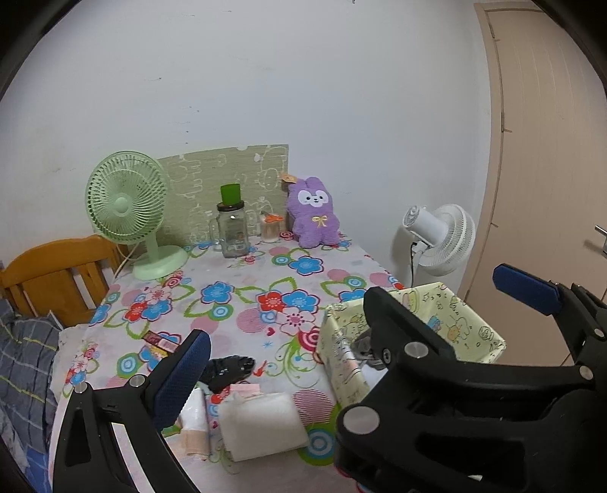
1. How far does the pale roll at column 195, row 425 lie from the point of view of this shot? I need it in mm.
The pale roll at column 195, row 425 sits about 198 millimeters away.
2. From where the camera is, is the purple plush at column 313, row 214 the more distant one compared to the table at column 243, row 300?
yes
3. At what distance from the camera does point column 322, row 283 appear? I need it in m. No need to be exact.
Maybe 0.49 meters.
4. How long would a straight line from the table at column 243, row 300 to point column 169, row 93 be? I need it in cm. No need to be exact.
Just about 62 centimeters.
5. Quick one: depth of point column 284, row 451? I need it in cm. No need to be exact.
I'd say 19 centimeters.
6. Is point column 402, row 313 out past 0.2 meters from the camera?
no
